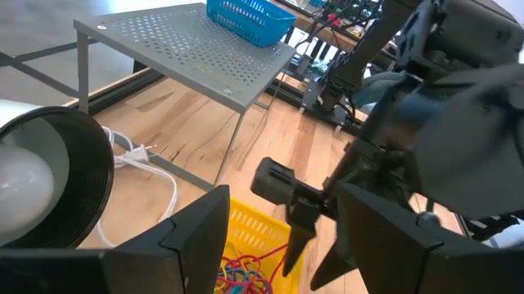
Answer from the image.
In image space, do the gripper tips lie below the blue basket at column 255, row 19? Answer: yes
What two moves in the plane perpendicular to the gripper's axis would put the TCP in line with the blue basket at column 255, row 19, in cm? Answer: 2.6 left; 11.3 up
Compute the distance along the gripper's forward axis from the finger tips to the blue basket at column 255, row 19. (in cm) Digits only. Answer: 41.9
